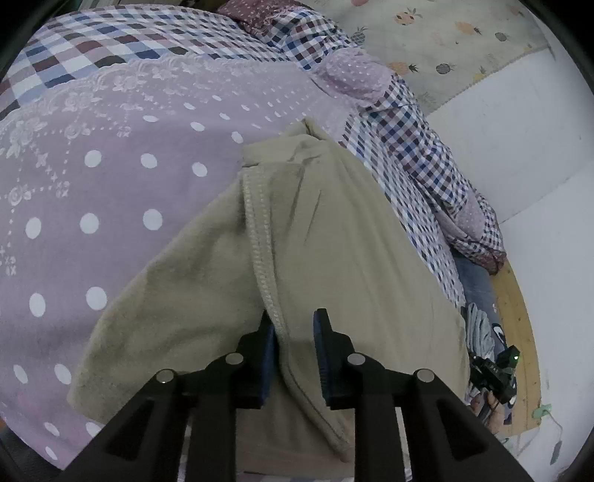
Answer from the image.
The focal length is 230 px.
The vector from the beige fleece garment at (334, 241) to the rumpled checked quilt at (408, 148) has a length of 0.79 m.
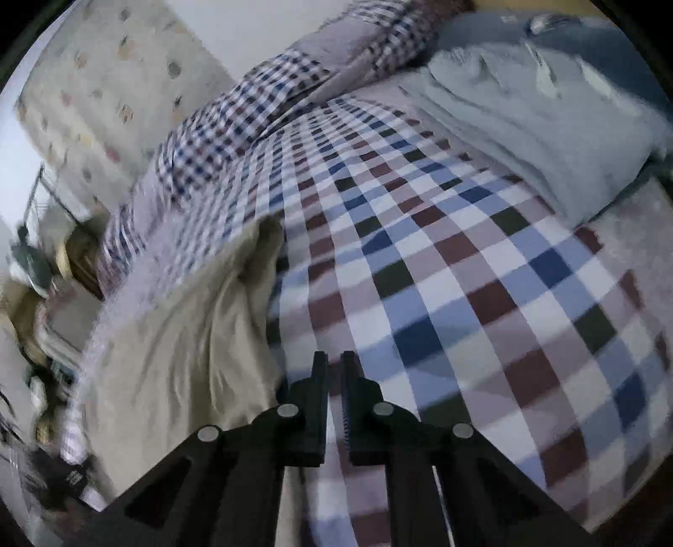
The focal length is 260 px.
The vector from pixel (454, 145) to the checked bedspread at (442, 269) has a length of 0.22 m.
